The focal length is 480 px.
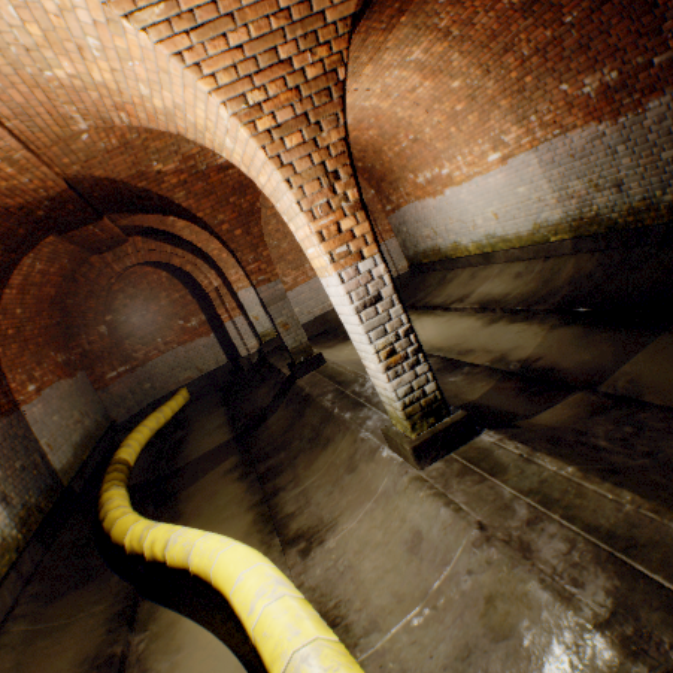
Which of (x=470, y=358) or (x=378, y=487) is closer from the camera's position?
(x=378, y=487)

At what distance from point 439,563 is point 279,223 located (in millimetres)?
11823

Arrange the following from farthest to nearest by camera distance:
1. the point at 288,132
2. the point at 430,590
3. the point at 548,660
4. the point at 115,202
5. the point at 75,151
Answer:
the point at 115,202 > the point at 75,151 > the point at 288,132 > the point at 430,590 > the point at 548,660

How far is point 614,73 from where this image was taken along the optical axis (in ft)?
21.1

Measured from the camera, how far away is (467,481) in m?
3.70

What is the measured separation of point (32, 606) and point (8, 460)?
8.06 ft

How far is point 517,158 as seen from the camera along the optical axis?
8667 mm

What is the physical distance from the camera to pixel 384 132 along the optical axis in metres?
11.0

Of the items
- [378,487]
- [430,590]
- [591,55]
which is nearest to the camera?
[430,590]

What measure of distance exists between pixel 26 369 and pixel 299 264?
7716 mm

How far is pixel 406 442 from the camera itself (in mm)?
4175

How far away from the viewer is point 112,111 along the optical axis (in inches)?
165

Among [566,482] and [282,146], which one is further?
[282,146]

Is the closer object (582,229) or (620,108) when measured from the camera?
(620,108)

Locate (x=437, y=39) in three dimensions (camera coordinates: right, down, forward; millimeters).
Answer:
(1523, -4540, 7464)

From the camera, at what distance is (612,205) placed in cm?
749

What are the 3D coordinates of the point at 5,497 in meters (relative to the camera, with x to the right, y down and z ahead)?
(-4.50, 2.19, 6.14)

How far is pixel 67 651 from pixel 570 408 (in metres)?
5.30

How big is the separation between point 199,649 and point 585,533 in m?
3.17

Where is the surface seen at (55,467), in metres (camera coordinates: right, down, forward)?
(-4.93, 2.31, 7.99)

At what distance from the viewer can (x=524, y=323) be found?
7.79m

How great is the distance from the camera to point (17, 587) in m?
5.33

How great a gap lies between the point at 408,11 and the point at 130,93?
4664 millimetres
